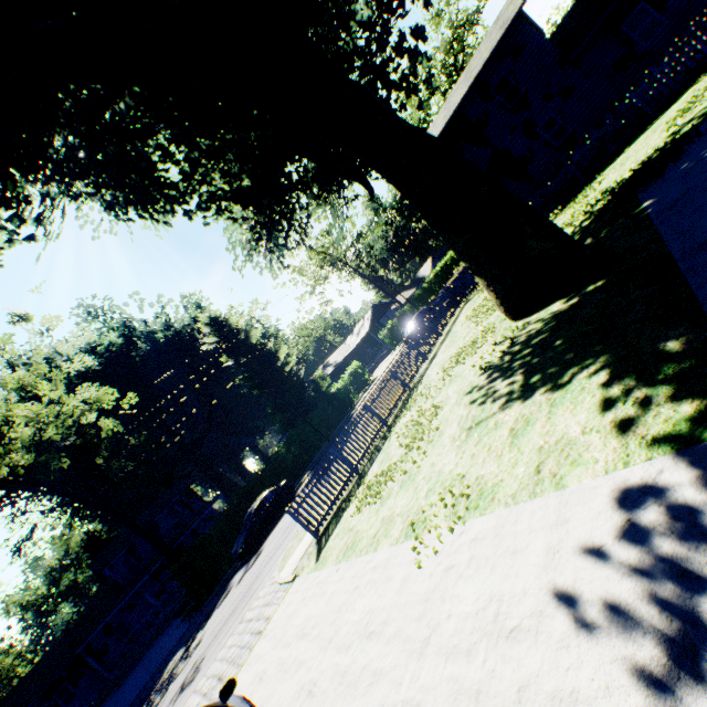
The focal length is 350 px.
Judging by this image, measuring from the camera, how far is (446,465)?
6680mm

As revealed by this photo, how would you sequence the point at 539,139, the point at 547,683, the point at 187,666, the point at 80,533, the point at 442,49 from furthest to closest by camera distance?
the point at 80,533, the point at 442,49, the point at 539,139, the point at 187,666, the point at 547,683

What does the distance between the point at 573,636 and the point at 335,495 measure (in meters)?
9.33

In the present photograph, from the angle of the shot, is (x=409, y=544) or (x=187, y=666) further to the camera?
(x=187, y=666)

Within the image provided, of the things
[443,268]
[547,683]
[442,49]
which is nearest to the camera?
[547,683]

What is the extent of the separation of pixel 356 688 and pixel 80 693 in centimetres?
4186

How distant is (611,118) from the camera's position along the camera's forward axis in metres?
14.4

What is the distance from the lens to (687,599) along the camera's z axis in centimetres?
223

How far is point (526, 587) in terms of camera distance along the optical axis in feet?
10.8

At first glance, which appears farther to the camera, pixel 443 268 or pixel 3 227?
pixel 443 268

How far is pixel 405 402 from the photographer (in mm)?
14352

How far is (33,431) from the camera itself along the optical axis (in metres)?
22.4

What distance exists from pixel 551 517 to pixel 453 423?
4394mm

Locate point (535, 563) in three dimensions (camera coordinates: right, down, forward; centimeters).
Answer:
(174, 201, 338)

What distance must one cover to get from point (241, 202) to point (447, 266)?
5237 centimetres

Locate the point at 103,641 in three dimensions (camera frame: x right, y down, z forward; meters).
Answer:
(-22.46, 25.83, 31.73)

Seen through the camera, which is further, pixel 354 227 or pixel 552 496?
pixel 354 227

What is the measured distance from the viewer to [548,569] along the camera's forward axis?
322 cm

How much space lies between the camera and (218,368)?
164ft

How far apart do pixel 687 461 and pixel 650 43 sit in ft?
78.7

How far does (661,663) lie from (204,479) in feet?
216

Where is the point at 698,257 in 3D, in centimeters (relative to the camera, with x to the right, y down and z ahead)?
(465, -129, 476)

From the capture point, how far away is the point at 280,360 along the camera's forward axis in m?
38.5
